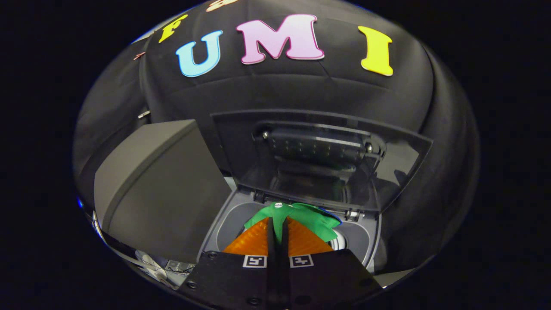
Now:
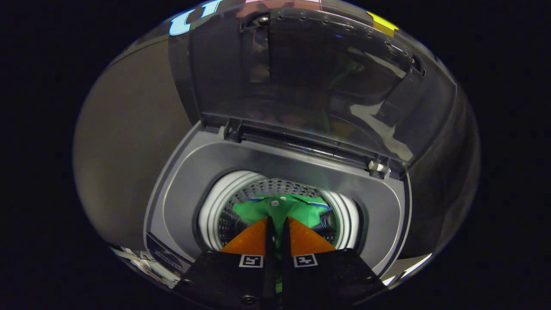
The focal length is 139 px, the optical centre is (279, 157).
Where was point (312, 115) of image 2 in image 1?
[307, 191]
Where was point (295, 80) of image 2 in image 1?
[293, 174]
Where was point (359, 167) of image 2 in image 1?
[339, 215]
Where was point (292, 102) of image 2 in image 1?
[294, 185]
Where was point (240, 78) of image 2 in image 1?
[258, 169]
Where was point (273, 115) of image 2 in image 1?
[283, 190]
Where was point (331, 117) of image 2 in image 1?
[319, 192]
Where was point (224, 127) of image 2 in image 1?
[253, 193]
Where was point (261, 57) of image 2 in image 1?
[269, 160]
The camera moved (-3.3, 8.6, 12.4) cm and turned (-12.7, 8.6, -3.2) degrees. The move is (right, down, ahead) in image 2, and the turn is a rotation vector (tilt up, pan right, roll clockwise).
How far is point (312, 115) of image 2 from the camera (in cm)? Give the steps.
Match in image 1: (307, 191)
Lens distortion: too large to triangulate
Depth by eye ≈ 17.7 cm
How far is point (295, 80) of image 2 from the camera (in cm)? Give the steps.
Match in image 1: (293, 174)
Lens distortion: too large to triangulate
Depth by eye ≈ 14.2 cm
